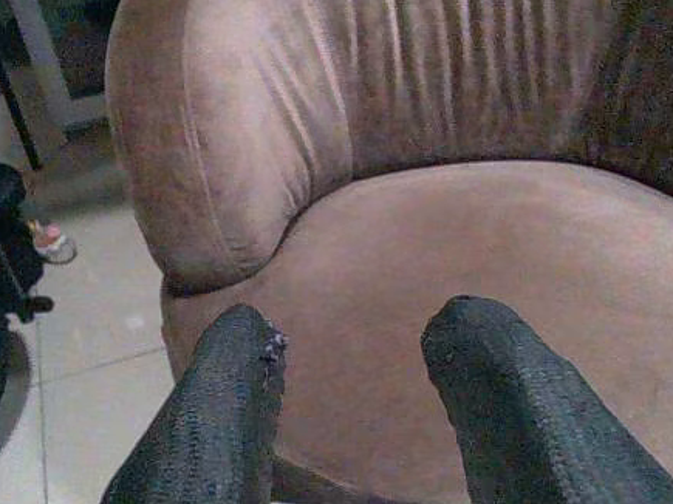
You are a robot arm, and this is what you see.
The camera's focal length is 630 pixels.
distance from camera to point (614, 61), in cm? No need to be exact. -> Point (614, 61) sits about 83 centimeters away.
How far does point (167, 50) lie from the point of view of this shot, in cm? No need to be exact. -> I'd estimate 62 centimeters.
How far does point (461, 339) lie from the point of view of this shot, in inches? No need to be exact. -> Approximately 4 inches.
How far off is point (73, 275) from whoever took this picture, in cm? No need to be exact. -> Its depth is about 130 centimeters.
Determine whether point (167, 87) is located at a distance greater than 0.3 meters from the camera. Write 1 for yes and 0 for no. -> 1
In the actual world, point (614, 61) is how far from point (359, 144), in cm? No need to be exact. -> Somewhere around 34 centimeters.
